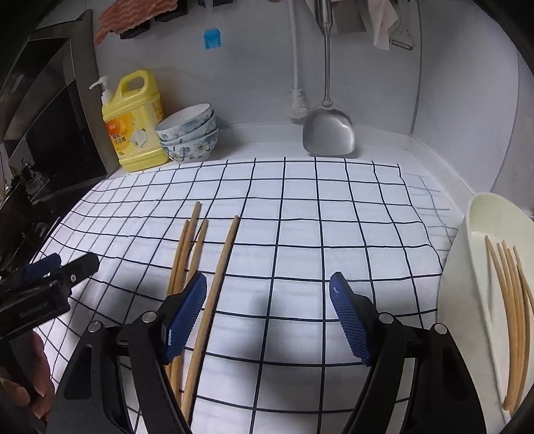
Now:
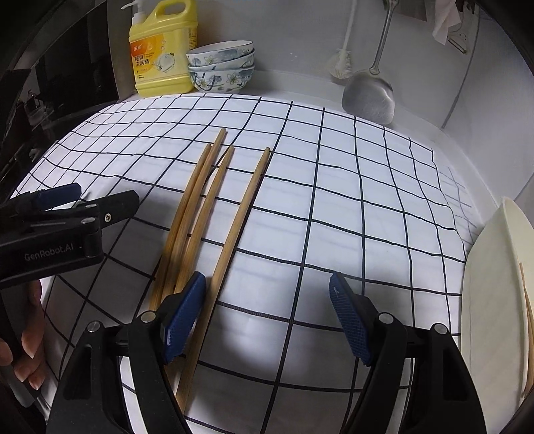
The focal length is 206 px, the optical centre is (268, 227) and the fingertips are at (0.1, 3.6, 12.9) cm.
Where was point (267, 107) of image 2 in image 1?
[233, 170]
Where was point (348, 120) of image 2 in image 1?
[309, 163]
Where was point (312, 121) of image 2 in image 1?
[274, 174]
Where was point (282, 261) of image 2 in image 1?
[251, 316]
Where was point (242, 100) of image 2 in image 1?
[212, 167]
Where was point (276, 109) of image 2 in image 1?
[241, 171]
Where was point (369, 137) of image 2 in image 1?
[331, 175]
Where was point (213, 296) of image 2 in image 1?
[201, 349]
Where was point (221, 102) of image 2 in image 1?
[194, 173]
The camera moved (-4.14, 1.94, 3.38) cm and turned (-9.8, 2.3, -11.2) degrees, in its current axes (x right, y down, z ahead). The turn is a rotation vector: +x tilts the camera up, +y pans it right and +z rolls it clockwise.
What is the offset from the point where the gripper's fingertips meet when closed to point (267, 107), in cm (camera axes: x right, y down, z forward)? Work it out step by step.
Match in image 1: (233, 170)
Lens distortion: significant, but it mostly cancels in the depth
With the camera's turn undone = (233, 170) rotated by (9.8, -2.3, 11.2) degrees = (238, 122)
Parallax in x = 238 - 267 = -29 px
Pixels from centre = 238 - 268 = -30 px
Depth = (focal length * move right - pixels from centre * move ahead) / parallax = (206 * (-4.14) - (-30) * 3.38) / (-29) = (-852.84 - (-101.4)) / (-29) = -751.44 / (-29) = 25.9 cm
Right of the camera ≈ -0.1 cm
Down from the camera ≈ -17.3 cm
Offset = (right, down, depth) - fingertips = (-0.1, -17.3, 25.9) - (0.1, 3.6, 12.9) = (-0.2, -20.9, 13.0) cm
Between the fingers? no
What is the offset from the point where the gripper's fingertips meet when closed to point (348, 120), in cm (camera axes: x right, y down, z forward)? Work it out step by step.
Match in image 1: (309, 163)
Lens distortion: too large to triangulate
Depth by eye ≈ 24.9 cm
Right of the camera ≈ 11.5 cm
Down from the camera ≈ -15.4 cm
Offset = (right, down, depth) - fingertips = (11.5, -15.4, 24.9) - (0.1, 3.6, 12.9) = (11.4, -19.0, 12.0) cm
Between the fingers? no
